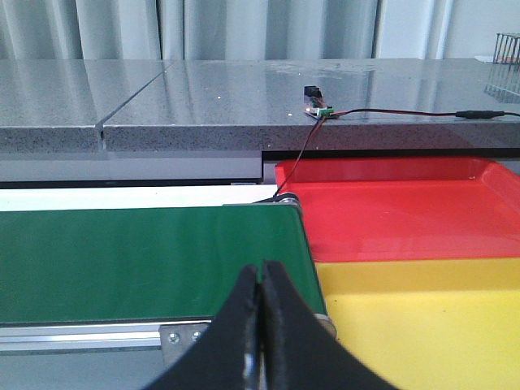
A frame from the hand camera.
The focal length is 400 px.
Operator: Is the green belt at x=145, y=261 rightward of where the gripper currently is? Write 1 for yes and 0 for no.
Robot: 0
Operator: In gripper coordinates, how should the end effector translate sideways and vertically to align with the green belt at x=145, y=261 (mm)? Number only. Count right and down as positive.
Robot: [-89, 93]
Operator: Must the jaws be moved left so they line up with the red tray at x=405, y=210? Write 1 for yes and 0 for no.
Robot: 0
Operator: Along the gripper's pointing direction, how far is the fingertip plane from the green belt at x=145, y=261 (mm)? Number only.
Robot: 173
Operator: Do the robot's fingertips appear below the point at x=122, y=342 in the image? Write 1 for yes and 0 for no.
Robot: 0
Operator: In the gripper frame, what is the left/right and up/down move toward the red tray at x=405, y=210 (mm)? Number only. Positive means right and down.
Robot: [188, 139]
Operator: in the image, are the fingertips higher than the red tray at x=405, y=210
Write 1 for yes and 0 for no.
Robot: 0
